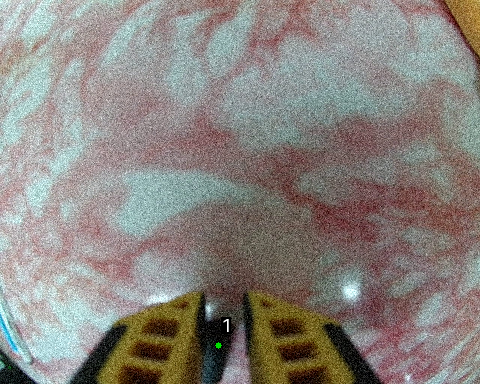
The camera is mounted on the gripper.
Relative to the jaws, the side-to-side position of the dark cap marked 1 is 0.006 m left.
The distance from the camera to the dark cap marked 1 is 0.094 m.
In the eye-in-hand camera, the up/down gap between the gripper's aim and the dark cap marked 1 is 0.025 m down.
